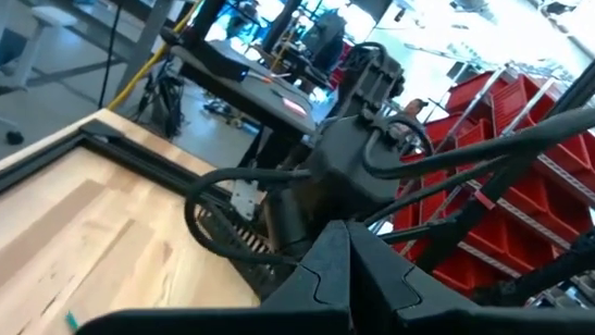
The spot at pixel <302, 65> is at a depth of 3.36 meters.
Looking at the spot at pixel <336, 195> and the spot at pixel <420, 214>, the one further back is the spot at pixel <420, 214>.
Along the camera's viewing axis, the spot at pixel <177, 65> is 0.98 meters out.
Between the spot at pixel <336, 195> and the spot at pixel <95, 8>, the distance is 3.49 meters.
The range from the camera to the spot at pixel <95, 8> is 2.99 meters.
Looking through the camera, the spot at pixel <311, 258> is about 0.08 meters away.
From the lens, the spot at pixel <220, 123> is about 3.36 meters away.
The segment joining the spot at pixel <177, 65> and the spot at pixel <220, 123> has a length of 2.41 meters.
